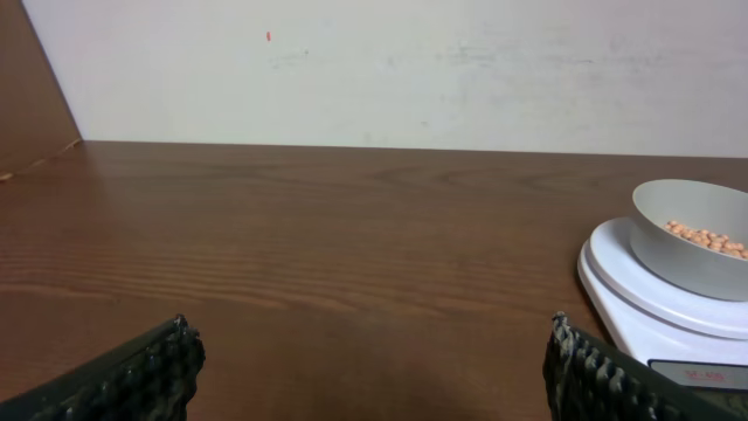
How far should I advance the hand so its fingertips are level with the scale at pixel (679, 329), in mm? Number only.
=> 135
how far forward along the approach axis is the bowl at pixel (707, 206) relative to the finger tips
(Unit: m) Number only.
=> 0.230
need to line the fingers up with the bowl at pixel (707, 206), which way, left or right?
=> right
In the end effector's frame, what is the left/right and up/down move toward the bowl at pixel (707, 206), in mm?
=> right by 291 / down by 70
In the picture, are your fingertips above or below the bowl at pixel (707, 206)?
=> below
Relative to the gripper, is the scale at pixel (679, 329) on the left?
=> no
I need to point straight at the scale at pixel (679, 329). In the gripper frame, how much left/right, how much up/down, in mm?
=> right by 217 / down by 122
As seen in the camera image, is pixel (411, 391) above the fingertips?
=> no
